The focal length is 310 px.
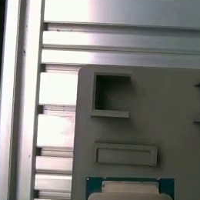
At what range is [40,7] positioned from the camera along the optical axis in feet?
0.977

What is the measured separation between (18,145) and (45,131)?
2.9 cm

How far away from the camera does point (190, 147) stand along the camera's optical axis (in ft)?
0.916

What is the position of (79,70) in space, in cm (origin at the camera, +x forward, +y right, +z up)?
(29.0, -1.9, 2.8)

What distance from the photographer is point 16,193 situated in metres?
0.292

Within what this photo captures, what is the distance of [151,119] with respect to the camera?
0.925 ft

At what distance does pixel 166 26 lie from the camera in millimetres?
292

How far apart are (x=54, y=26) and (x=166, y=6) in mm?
111

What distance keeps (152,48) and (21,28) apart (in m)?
0.128

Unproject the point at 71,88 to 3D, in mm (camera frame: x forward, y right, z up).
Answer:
(294, -27, 11)

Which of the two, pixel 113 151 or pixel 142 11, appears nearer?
pixel 113 151

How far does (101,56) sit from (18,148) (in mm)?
118

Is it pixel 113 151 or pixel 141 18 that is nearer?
pixel 113 151

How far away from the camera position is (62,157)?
292 millimetres

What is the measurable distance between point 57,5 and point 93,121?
11.8 cm

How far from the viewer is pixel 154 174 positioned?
0.915ft

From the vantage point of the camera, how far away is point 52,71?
29.8 cm

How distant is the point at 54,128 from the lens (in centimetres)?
29.3

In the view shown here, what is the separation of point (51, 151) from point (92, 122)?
0.158 feet

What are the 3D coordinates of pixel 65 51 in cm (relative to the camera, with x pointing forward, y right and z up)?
(29.7, -3.3, 4.6)

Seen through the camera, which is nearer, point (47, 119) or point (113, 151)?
point (113, 151)
